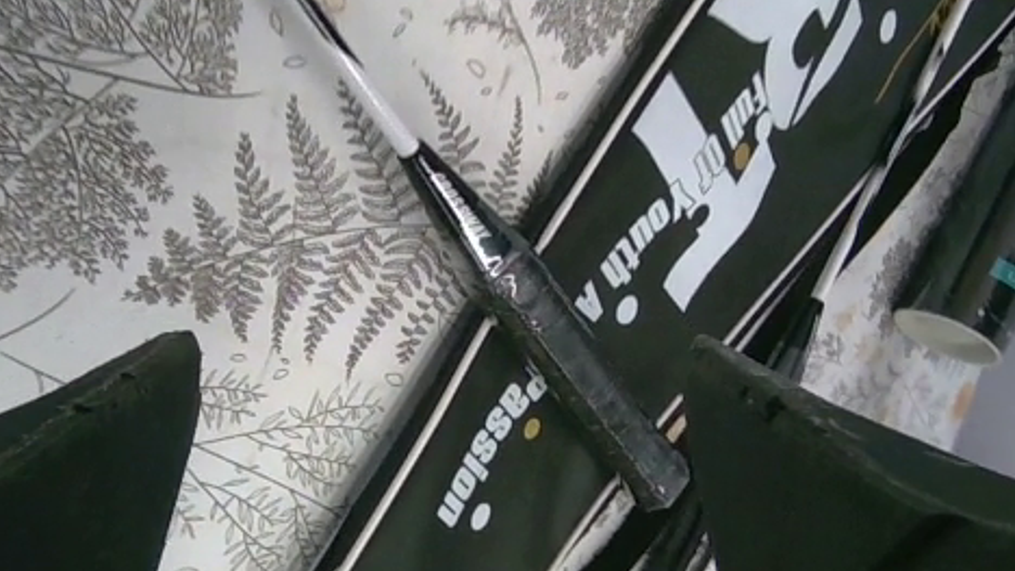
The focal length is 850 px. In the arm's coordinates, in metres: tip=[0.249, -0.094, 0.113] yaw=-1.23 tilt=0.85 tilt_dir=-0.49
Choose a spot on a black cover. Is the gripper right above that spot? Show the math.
Black cover: pixel (738, 137)
Going straight down, the gripper lands at: (180, 212)
Offset right in the image ≈ 0.240 m
Offset up in the image ≈ -0.006 m (as if seen from straight overhead; perspective puts the point's pixel above the landing spot)
Image right, in the arm's axes = (cos(yaw), sin(yaw)) = (cos(-1.23), sin(-1.23)) = (0.334, -0.942)
Image up, in the arm's axes = (-sin(yaw), cos(yaw)) = (0.942, 0.334)
Move = offset right × image right + offset up × image up = 0.240 × (0.334, -0.942) + (-0.006) × (0.942, 0.334) = (0.075, -0.228) m
Goal = tip + move = (0.249, -0.094) + (0.075, -0.228) = (0.324, -0.322) m
Distance to move = √(0.075² + (-0.228)²) = 0.240 m
Lined up (within 0.02 m)? 0.240 ≥ 0.02, so no
